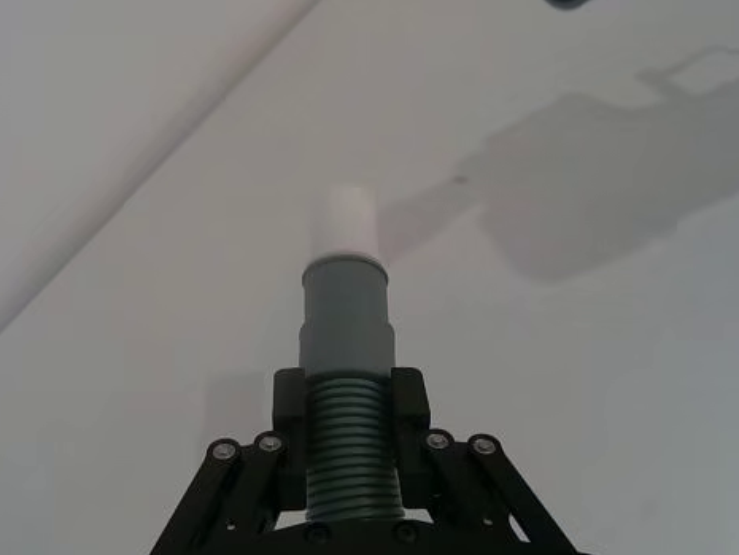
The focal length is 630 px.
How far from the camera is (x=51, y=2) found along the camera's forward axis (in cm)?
27.3

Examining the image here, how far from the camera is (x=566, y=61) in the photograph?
0.379 metres

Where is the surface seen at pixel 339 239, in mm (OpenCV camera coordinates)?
(-8, -10, 170)

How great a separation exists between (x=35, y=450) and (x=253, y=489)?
140 millimetres

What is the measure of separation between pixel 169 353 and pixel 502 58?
0.262m

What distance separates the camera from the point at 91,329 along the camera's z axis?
25.9 centimetres

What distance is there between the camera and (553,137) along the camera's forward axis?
13.16 inches

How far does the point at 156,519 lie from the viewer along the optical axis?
0.207 metres

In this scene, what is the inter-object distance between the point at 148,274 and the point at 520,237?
17.0 centimetres

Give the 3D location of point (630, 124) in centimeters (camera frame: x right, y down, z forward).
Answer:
(13.5, -7.9, 34.0)

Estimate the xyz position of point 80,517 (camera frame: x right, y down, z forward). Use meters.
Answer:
(-0.101, 0.084, 0.206)

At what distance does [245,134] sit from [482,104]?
130 mm

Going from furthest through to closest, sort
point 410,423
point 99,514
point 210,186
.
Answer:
1. point 210,186
2. point 99,514
3. point 410,423

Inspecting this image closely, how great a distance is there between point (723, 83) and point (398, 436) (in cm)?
31.6

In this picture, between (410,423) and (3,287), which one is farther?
(3,287)

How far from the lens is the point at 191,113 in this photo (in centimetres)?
36.2

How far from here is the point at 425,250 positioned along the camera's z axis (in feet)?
0.939

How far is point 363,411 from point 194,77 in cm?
28.9

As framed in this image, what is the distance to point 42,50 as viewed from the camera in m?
0.274

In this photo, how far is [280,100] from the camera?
359 millimetres

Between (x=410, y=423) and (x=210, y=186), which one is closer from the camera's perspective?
(x=410, y=423)

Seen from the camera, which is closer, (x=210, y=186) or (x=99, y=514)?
(x=99, y=514)

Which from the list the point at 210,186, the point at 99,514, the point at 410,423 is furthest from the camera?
the point at 210,186
